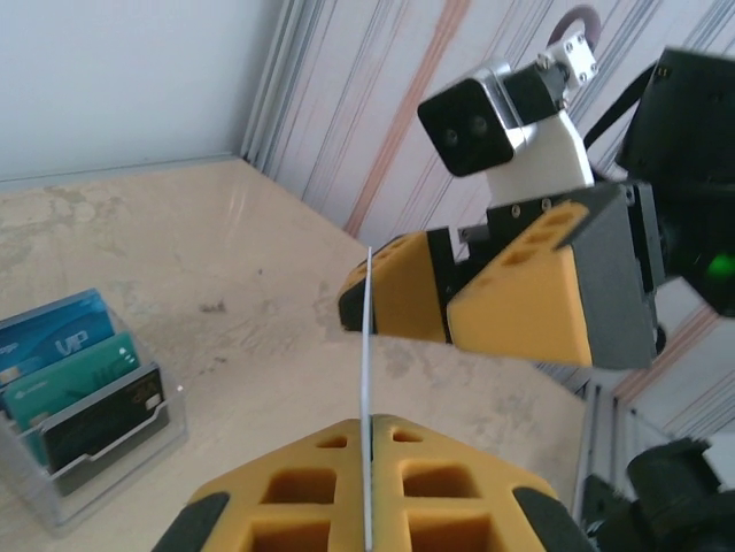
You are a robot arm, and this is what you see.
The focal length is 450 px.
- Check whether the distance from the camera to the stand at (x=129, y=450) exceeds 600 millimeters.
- No.
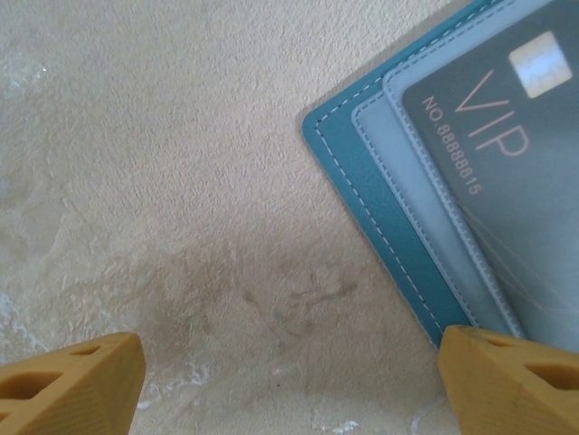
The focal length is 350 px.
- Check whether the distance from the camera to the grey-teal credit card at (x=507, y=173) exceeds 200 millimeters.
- No.
